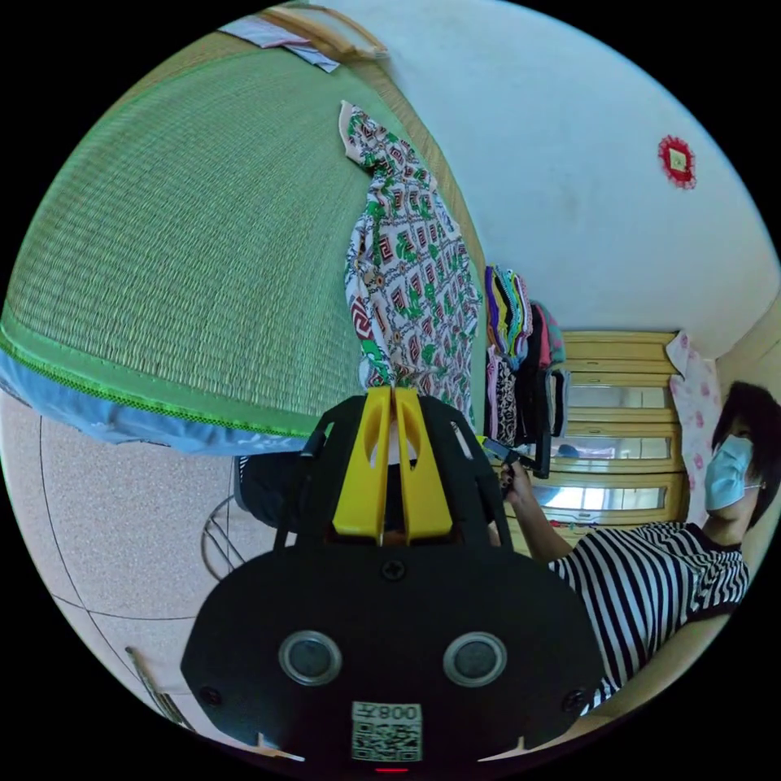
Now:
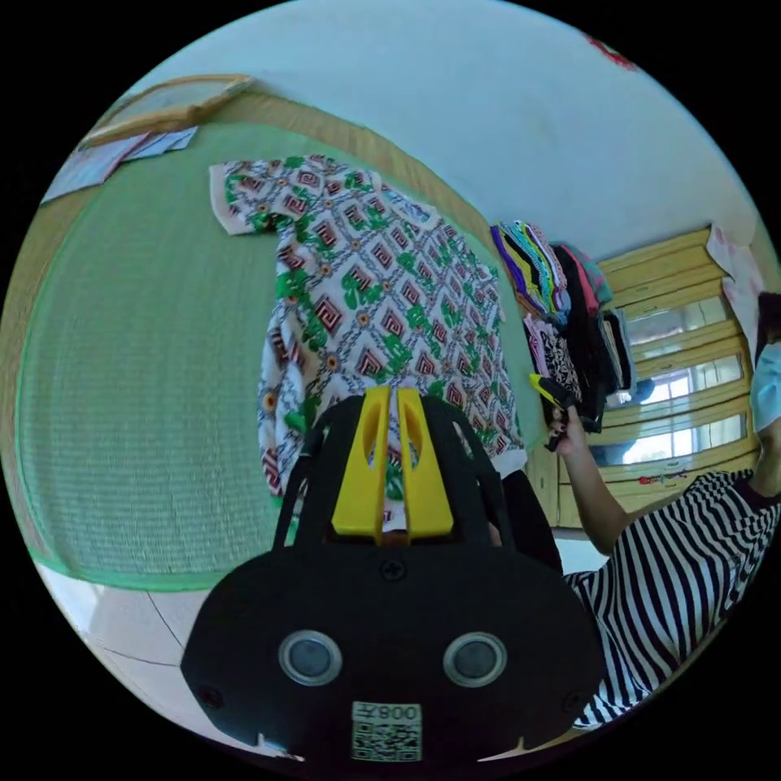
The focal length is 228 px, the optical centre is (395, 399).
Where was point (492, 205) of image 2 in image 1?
[495, 250]
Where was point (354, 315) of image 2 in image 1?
[398, 261]
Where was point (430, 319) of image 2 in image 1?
[436, 299]
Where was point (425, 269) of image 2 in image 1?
[441, 264]
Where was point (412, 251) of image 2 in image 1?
[437, 246]
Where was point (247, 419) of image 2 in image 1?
[317, 275]
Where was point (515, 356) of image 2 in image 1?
[476, 367]
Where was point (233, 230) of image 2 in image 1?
[349, 153]
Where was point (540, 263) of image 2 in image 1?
[516, 309]
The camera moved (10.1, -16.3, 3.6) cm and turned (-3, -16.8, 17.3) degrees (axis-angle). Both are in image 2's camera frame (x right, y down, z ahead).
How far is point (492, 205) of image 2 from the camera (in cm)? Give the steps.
In image 1: (495, 250)
Lens distortion: too large to triangulate
Depth ≈ 89.0 cm
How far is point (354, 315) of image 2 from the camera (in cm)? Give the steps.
In image 1: (398, 261)
Lens distortion: too large to triangulate
Depth ≈ 34.5 cm
